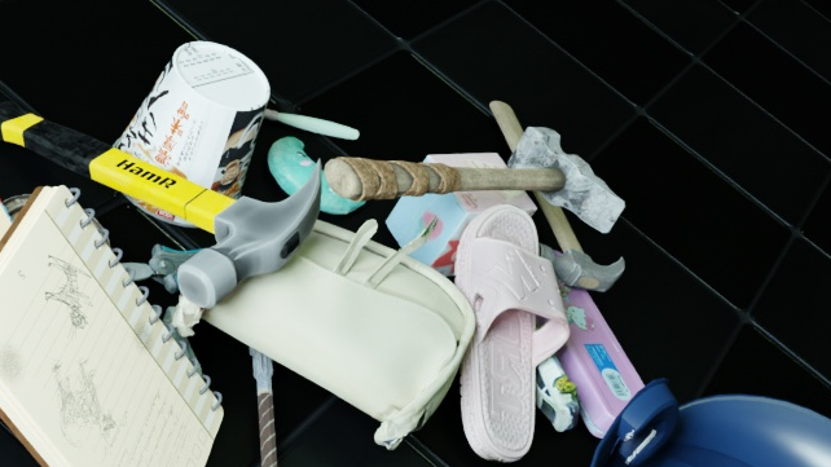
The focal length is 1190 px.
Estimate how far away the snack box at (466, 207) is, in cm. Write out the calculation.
Edge pixels: (396, 243), (505, 164)
True span across the line of sight ≈ 12.9 cm
Span in the image = sqrt((505 - 396)^2 + (243 - 164)^2) = 135 px
Depth = focal length * true span / span in the image = 1190 * 12.9 / 135 = 113.7 cm
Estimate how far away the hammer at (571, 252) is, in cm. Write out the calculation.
Edge pixels: (489, 105), (617, 280)
True span across the line of sight ≈ 23.0 cm
Span in the image = sqrt((617 - 489)^2 + (280 - 105)^2) = 217 px
Depth = focal length * true span / span in the image = 1190 * 23.0 / 217 = 126.1 cm
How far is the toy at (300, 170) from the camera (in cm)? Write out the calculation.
Edge pixels: (273, 142), (346, 214)
True span across the line of sight ≈ 9.8 cm
Span in the image = sqrt((346 - 273)^2 + (214 - 142)^2) = 103 px
Depth = focal length * true span / span in the image = 1190 * 9.8 / 103 = 113.2 cm
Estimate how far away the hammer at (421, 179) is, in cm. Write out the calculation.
Edge pixels: (323, 166), (625, 206)
True span across the line of sight ≈ 26.1 cm
Span in the image = sqrt((625 - 323)^2 + (206 - 166)^2) = 305 px
Depth = focal length * true span / span in the image = 1190 * 26.1 / 305 = 101.8 cm
